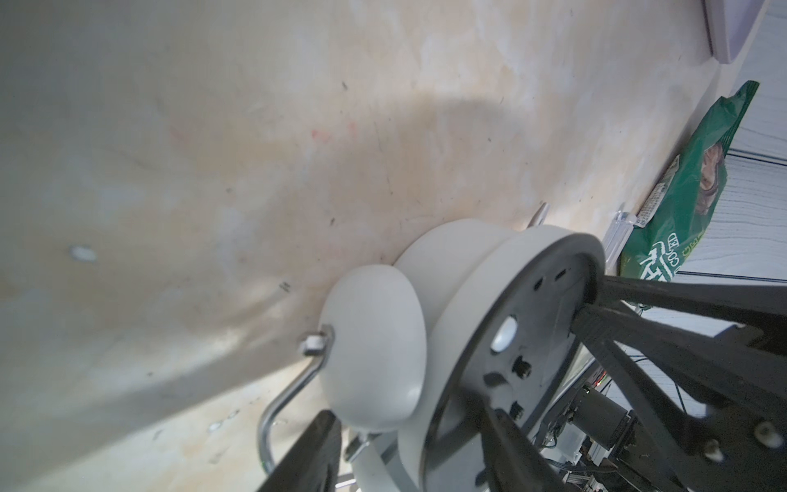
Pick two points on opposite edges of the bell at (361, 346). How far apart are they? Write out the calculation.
True size ≈ 3.0 cm
Edge pixels: (325, 345), (426, 350)
Size in pixels = √((426 − 325)² + (350 − 345)²) = 101 px
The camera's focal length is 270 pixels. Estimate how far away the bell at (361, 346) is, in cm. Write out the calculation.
Distance from the camera = focal length × true size ÷ size in pixels = 270 × 3.0 ÷ 101 = 8.0 cm
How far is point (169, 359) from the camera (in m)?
0.08
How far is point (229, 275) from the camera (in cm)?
7.9
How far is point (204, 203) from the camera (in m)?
0.07
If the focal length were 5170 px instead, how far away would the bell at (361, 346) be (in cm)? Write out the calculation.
Distance from the camera = focal length × true size ÷ size in pixels = 5170 × 3.0 ÷ 101 = 153.6 cm
